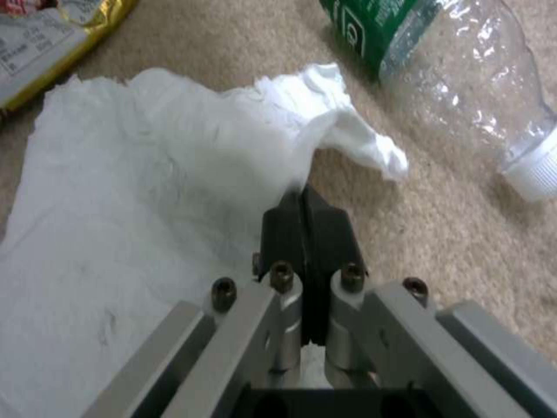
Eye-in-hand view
Question: Please tell me the depth of the spot at (109, 158) as seen from the camera.
1: 7.4 centimetres
2: 47.2 centimetres
3: 25.4 centimetres
4: 13.7 centimetres
Answer: 4

Question: Let me know whether the spot at (298, 117) is farther from the camera than 20 centimetres.
1: No
2: Yes
Answer: 1

Question: For this photo, is the spot at (137, 72) or the spot at (173, 277) closer to the camera?
1: the spot at (173, 277)
2: the spot at (137, 72)
Answer: 1

Question: The spot at (159, 79) to the spot at (298, 117), how far?
1: 14.7 centimetres
2: 2.0 centimetres
3: 3.9 centimetres
4: 7.6 centimetres
Answer: 4

Question: From the spot at (20, 137), how far is the spot at (381, 151)?
1: 8.5 centimetres
2: 17.4 centimetres
Answer: 2

Question: Range to the spot at (381, 151)?
1: 7.3 centimetres
2: 3.7 centimetres
3: 14.4 centimetres
4: 1.8 centimetres
Answer: 3

Question: How much distance lies between the spot at (109, 158) and the spot at (173, 277), point to point?
1: 12.0 centimetres
2: 2.7 centimetres
3: 1.3 centimetres
4: 5.7 centimetres
Answer: 4

